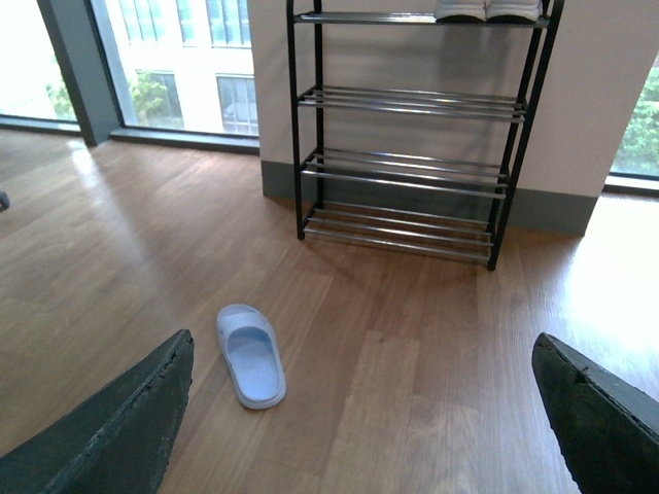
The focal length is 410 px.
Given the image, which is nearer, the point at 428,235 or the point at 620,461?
the point at 620,461

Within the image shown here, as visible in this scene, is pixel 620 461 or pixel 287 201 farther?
pixel 287 201

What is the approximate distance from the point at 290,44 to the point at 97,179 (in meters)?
0.953

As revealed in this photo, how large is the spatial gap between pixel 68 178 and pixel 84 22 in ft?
2.253

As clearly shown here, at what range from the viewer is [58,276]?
972 mm

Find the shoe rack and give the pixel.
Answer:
[412, 102]

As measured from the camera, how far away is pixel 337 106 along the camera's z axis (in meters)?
0.955

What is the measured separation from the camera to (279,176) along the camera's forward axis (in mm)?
1322

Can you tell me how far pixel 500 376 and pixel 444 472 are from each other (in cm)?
22.0

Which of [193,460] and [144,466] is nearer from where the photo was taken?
[144,466]

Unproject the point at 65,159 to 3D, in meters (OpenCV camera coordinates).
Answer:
(-1.041, -0.366, 1.601)

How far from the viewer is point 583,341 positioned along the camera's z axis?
0.792 metres

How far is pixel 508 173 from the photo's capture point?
110.6cm

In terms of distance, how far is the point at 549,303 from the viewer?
893mm

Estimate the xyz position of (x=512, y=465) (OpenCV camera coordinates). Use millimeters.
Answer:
(267, 313, 594)

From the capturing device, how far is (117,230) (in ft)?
3.778

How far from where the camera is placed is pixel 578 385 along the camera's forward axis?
0.269 feet

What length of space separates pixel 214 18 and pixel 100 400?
1.814 meters
